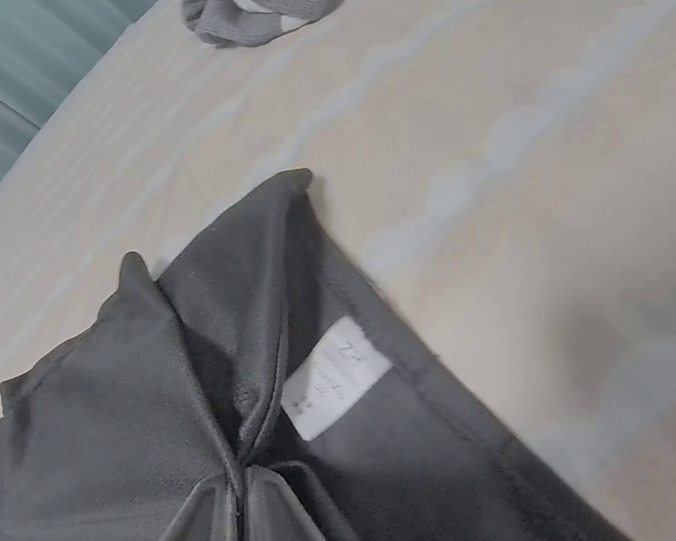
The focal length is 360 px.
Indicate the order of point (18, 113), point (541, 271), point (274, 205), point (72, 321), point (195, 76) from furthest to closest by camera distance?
point (18, 113) > point (195, 76) > point (72, 321) > point (274, 205) > point (541, 271)

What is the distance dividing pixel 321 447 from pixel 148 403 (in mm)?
66

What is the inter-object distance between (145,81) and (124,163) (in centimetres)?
17.5

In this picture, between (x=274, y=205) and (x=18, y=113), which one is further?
(x=18, y=113)

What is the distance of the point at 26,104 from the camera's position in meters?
0.976

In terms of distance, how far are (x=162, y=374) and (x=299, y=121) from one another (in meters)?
0.129

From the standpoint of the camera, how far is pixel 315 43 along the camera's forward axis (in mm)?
198

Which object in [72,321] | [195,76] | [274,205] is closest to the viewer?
[274,205]

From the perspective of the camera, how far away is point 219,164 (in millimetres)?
182

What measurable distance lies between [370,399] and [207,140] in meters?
0.177

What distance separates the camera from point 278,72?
20.0cm

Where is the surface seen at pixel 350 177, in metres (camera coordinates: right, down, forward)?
(0.005, -0.034, 0.136)

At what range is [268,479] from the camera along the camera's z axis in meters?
0.076

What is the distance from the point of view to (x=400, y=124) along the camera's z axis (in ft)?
0.453

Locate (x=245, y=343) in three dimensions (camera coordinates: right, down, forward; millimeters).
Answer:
(-28, 23, 106)

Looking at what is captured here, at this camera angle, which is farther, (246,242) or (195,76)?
(195,76)

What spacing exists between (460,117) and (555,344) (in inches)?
3.29

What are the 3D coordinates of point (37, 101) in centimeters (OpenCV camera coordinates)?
(-110.5, -69.7, 99.2)

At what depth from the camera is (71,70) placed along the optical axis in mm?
994

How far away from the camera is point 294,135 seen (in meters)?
0.163

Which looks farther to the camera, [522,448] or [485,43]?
[485,43]

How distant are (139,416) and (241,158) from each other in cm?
13.1

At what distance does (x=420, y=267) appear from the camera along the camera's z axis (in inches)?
4.29
